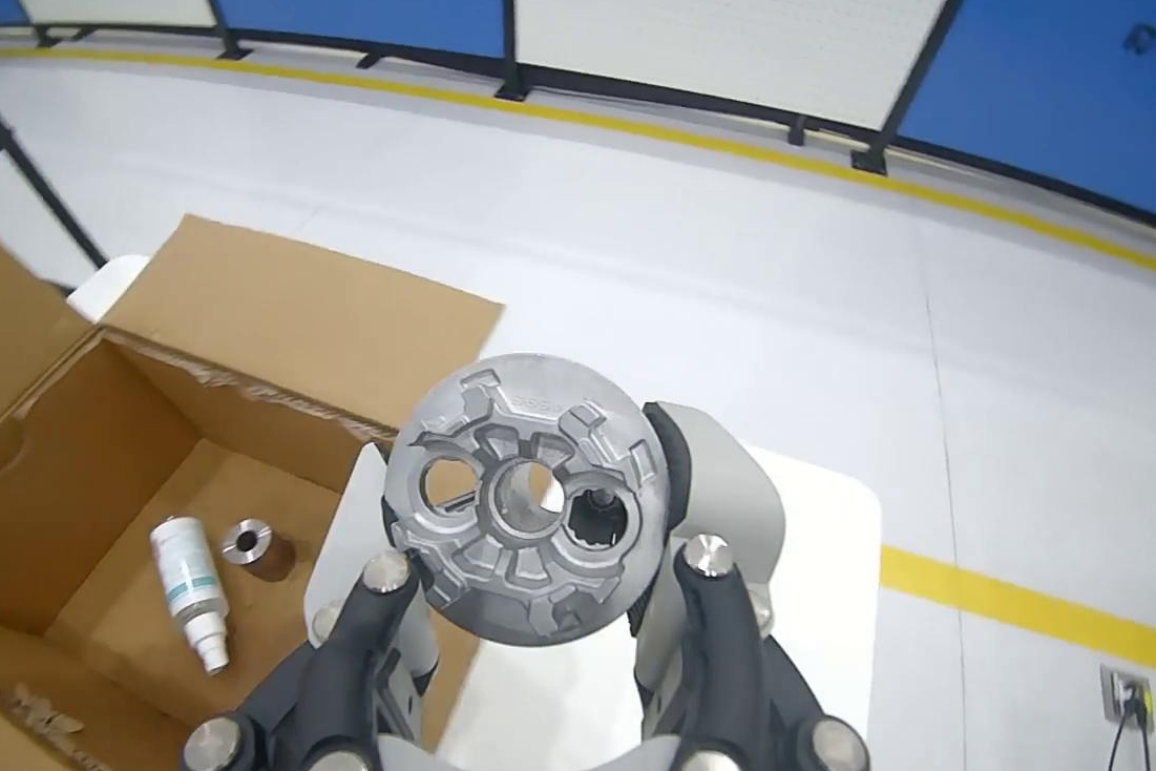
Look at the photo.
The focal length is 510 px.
[request] Pulled directly away from the camera, would the bottle at (188, 587) lead the way ahead of the metal disc?
[reply] Yes
[request] Which side of the metal disc is the inner side, facing the bottle at (188, 587), in the image, right or left?
[reply] Left
[request] To touch the bottle at (188, 587) and then the metal disc, should the gripper travel to the right or left?
[reply] Right
[request] If the picture were flipped upside down, would the metal disc be below the bottle at (188, 587)?
[reply] Yes
